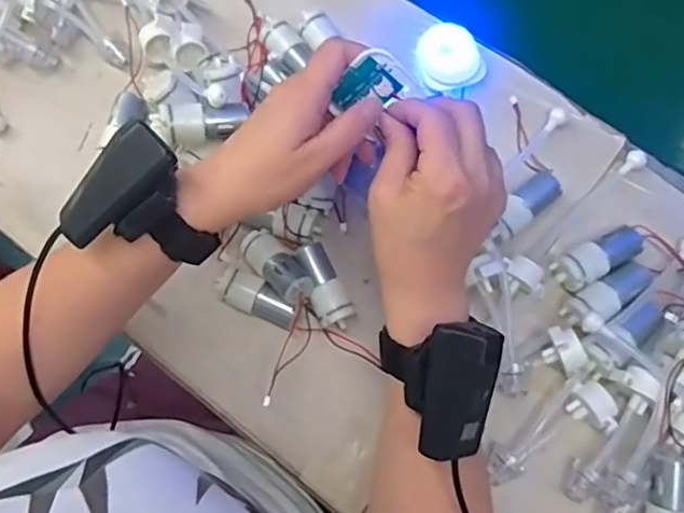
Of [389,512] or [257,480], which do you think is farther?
[257,480]

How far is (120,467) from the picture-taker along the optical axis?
26.2cm

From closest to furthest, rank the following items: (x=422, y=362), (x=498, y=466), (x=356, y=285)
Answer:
(x=422, y=362) < (x=498, y=466) < (x=356, y=285)

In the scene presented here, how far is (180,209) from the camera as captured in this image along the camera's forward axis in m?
0.340

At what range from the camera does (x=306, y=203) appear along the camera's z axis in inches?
17.63

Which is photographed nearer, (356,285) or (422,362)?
(422,362)

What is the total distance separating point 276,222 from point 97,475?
0.754 ft

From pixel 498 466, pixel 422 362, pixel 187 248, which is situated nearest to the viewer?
pixel 422 362

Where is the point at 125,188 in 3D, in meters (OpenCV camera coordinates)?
(-0.112, -0.035, 0.316)

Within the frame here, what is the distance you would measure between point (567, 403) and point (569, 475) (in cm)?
4.7

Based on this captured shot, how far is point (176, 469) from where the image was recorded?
278 mm

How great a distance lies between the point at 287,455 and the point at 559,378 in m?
0.196

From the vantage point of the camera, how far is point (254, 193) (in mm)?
341

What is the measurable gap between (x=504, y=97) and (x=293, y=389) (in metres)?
0.275

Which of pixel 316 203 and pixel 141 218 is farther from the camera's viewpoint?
pixel 316 203

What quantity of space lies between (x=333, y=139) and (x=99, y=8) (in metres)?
0.293

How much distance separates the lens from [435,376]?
31.3cm

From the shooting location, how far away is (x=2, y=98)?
49.9 centimetres

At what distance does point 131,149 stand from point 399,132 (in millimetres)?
147

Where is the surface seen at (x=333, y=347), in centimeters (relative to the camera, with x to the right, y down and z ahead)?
(-0.6, 6.5, 43.8)

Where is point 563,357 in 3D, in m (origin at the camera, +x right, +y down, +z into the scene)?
(0.146, 0.066, 0.408)

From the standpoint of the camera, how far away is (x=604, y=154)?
46.7 centimetres

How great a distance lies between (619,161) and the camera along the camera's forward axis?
0.463m
